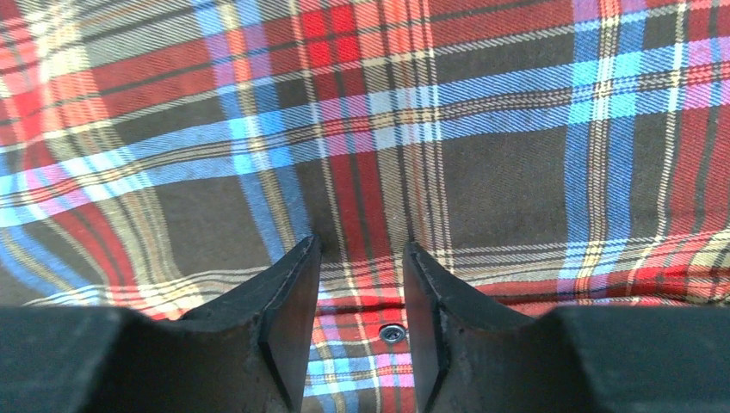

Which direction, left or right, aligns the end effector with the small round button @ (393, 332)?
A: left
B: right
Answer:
B
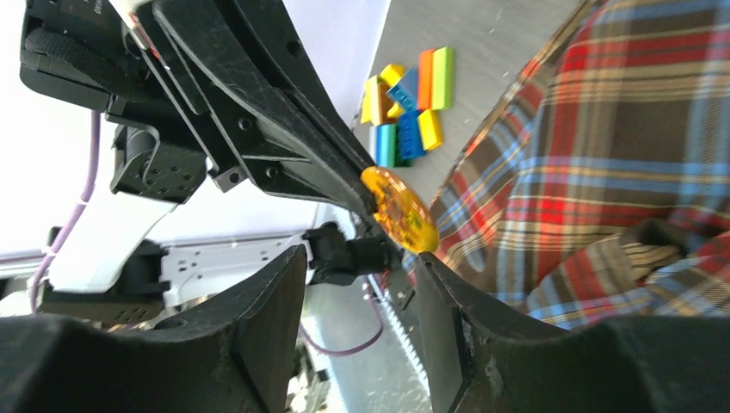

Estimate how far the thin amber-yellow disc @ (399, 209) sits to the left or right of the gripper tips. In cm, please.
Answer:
right 1.5 cm
